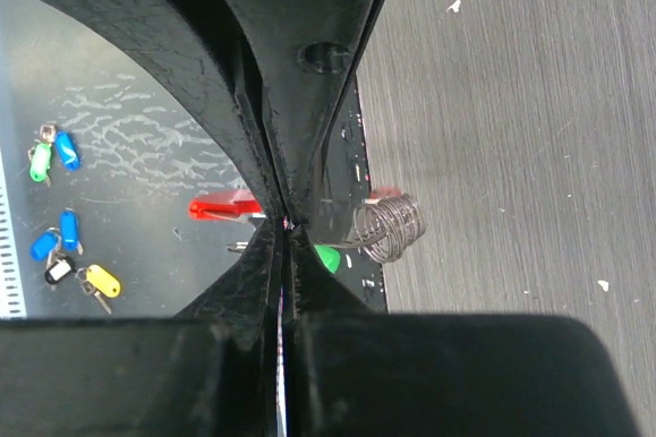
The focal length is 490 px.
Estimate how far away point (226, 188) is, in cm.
52.7
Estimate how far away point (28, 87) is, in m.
0.599
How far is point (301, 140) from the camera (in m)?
0.107
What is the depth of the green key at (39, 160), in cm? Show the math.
Real size: about 4.9 cm
Opposite edges: (38, 182), (40, 142)
Size in the image = sqrt((40 - 38)^2 + (182 - 142)^2) = 40 px
Depth = focal length * real size / size in the image = 490 * 4.9 / 40 = 60.0 cm
